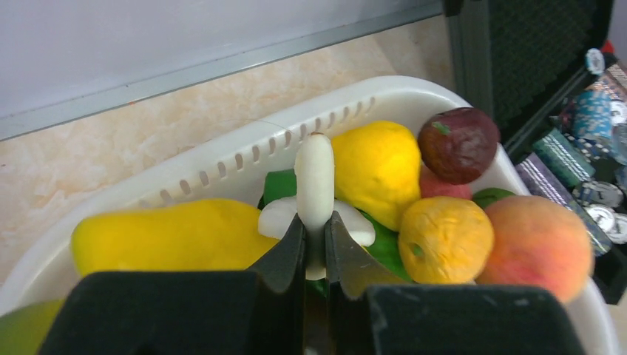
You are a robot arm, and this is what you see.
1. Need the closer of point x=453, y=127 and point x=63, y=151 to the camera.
Point x=453, y=127
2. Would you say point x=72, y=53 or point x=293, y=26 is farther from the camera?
Point x=293, y=26
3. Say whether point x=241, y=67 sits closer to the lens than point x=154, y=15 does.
No
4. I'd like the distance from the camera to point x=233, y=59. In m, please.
About 0.392 m
